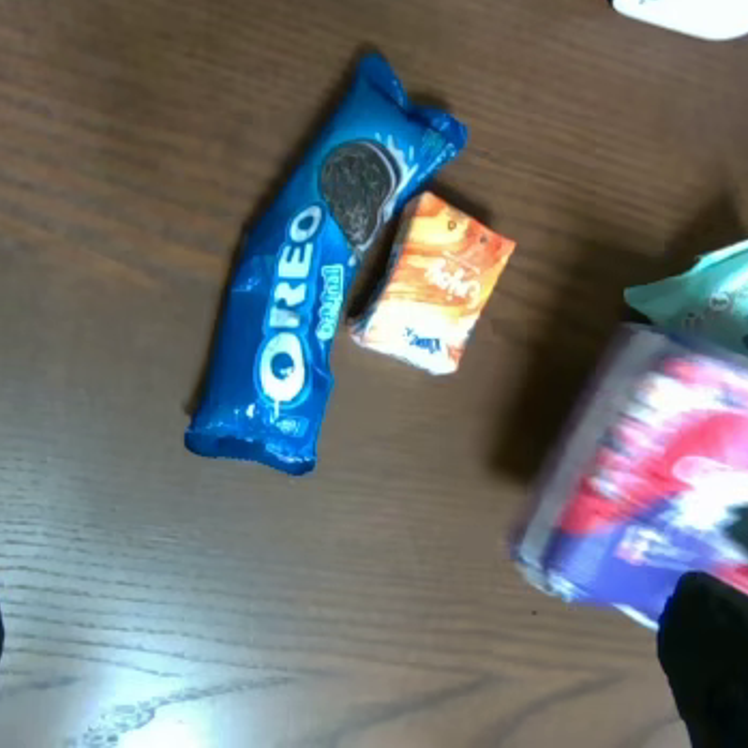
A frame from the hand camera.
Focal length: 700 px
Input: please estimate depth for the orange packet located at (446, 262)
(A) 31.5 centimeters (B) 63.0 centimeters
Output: (A) 31.5 centimeters
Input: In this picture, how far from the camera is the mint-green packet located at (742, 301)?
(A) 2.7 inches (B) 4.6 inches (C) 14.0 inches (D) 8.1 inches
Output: (C) 14.0 inches
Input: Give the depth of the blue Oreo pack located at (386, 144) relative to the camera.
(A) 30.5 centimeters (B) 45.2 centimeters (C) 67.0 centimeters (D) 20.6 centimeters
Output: (A) 30.5 centimeters
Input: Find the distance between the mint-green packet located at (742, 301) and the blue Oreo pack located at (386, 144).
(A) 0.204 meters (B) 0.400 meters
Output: (A) 0.204 meters
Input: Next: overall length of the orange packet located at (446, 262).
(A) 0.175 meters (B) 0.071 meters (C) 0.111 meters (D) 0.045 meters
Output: (B) 0.071 meters
